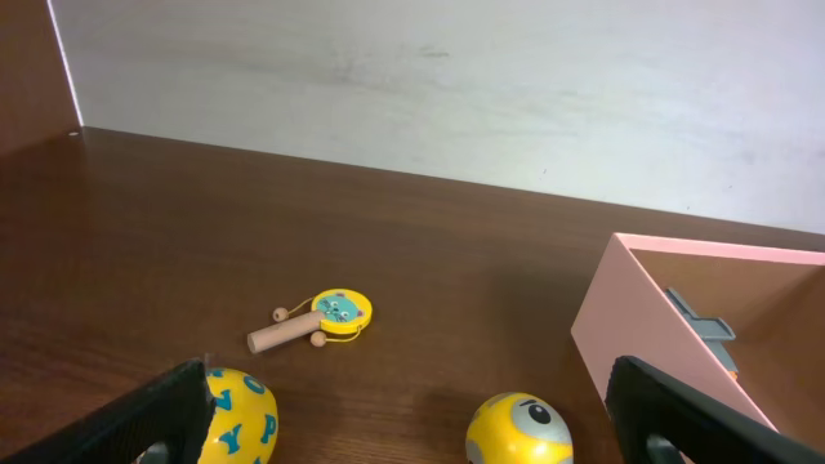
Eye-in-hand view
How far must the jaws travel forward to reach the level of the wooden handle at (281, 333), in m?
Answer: about 0.172 m
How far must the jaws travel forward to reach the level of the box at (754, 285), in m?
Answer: about 0.215 m
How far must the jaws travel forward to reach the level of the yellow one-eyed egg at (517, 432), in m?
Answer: about 0.078 m
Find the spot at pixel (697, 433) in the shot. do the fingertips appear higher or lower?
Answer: higher
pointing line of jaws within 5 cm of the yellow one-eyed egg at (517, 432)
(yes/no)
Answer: no
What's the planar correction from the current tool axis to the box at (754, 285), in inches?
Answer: 10.9 in right, then 4.5 in down
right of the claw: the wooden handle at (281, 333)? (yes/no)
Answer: no
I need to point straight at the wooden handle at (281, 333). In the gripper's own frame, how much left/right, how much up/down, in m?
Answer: 0.097 m left, then 0.129 m down
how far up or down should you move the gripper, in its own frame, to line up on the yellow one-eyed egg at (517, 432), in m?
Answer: 0.115 m down
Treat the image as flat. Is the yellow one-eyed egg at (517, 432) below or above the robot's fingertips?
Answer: below
